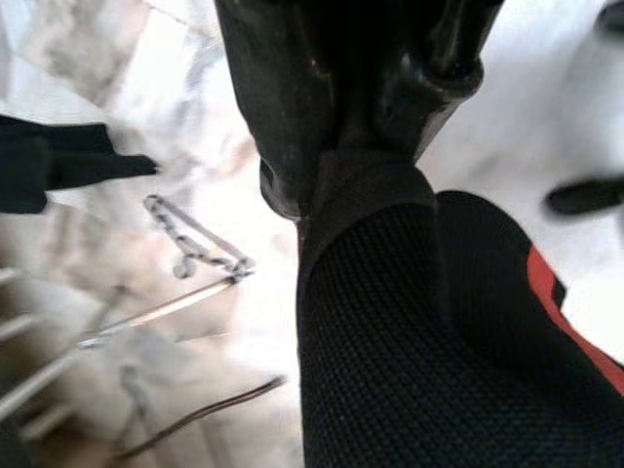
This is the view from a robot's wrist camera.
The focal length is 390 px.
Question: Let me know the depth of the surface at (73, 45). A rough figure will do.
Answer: 1.01 m.

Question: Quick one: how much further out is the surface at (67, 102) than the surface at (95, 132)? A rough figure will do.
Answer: 0.19 m.

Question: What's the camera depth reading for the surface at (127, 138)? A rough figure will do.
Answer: 1.03 m.

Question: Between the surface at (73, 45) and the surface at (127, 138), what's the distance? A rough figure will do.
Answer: 0.27 m.

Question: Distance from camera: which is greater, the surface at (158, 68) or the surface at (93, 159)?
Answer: The surface at (158, 68).

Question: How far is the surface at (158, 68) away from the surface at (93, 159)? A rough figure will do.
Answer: 0.31 m.

